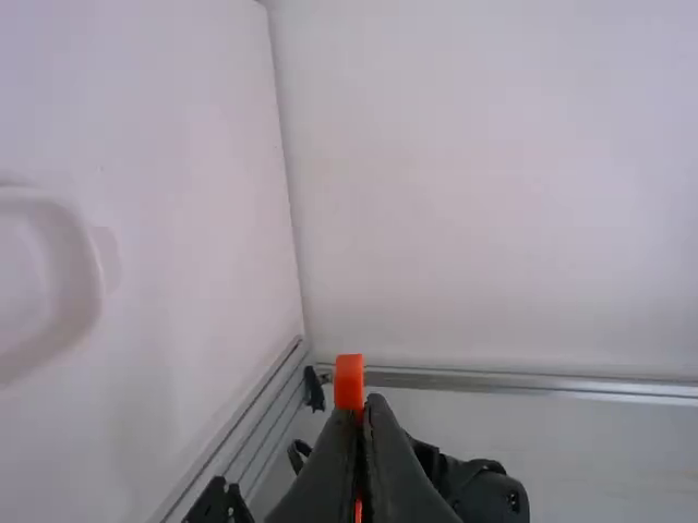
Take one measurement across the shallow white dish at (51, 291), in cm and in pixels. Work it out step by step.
True span ~ 13.3 cm
Opposite edges: (51, 197), (51, 356)
Apparent span = 356 - 197 = 159 px
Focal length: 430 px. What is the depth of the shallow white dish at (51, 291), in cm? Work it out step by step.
Depth = focal length * true span / apparent span = 430 * 13.3 / 159 = 36.0 cm
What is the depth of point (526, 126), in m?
0.791
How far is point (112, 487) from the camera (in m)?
0.447
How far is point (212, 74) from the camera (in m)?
0.637
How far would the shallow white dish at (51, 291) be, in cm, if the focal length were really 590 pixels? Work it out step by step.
Depth = focal length * true span / apparent span = 590 * 13.3 / 159 = 49.4 cm
